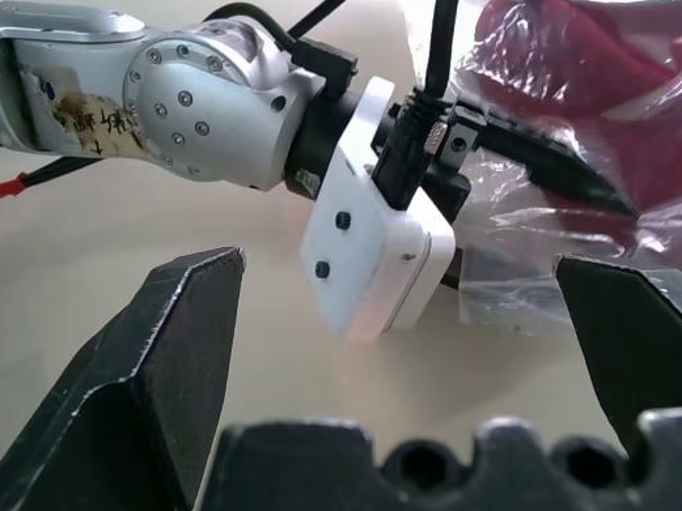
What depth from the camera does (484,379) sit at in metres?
0.190

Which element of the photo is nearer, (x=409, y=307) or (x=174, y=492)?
(x=174, y=492)

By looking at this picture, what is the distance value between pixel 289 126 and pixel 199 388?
0.450ft

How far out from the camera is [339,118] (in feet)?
0.640

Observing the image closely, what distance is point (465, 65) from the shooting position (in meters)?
0.248

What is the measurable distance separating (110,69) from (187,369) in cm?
16.0

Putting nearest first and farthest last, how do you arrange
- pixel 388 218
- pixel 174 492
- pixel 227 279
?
pixel 174 492 → pixel 227 279 → pixel 388 218

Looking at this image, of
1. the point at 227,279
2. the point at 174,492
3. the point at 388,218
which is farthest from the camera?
the point at 388,218

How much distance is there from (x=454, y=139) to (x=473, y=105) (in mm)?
21

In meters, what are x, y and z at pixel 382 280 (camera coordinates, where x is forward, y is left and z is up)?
(0.152, -0.012, -0.007)

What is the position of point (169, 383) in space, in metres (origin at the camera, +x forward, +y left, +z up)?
(0.067, 0.022, -0.016)

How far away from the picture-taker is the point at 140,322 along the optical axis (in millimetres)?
68

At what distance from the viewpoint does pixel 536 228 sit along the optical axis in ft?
0.666

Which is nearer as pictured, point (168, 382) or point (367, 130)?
point (168, 382)

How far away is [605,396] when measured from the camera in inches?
3.37

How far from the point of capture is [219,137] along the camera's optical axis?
0.194m

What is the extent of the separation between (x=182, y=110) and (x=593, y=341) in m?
0.160

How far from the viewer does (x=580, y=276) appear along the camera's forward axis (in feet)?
0.304

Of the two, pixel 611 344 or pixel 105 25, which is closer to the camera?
pixel 611 344

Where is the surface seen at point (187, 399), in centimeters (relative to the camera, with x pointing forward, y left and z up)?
(7.1, 2.1, -1.9)

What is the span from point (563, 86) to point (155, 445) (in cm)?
22.4

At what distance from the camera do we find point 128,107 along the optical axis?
0.197 metres

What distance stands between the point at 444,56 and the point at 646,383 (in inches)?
3.95
